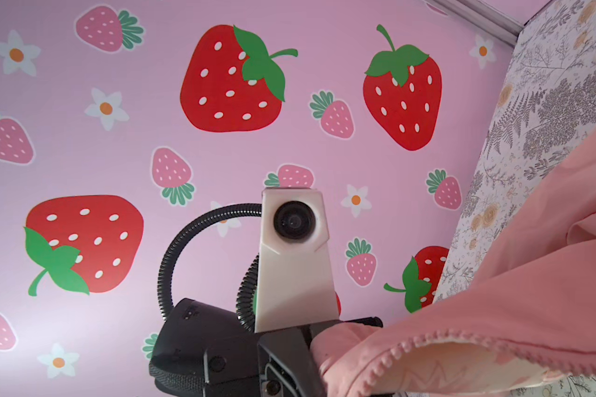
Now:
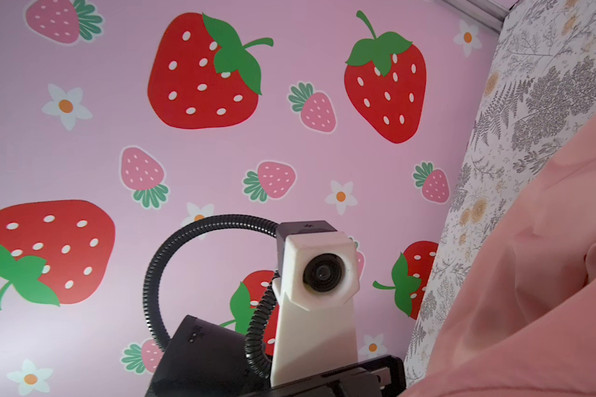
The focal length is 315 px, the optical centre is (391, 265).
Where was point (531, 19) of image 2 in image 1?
[545, 34]
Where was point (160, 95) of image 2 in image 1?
[191, 100]
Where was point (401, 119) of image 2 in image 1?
[416, 128]
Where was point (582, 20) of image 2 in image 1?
[593, 35]
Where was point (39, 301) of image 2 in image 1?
[71, 289]
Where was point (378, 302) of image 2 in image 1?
[388, 303]
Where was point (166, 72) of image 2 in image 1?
[198, 79]
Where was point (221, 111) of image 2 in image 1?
[246, 116]
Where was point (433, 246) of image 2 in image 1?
[444, 251]
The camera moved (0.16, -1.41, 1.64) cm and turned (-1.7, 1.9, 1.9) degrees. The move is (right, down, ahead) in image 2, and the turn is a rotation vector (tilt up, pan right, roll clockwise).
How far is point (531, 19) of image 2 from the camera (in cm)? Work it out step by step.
Match in image 1: (545, 34)
Lens distortion: small, but non-square pixels can throw off triangulation
Depth by eye ≈ 50.2 cm
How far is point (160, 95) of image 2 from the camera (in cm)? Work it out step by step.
Match in image 1: (191, 100)
Lens distortion: small, but non-square pixels can throw off triangulation
Depth by eye ≈ 53.0 cm
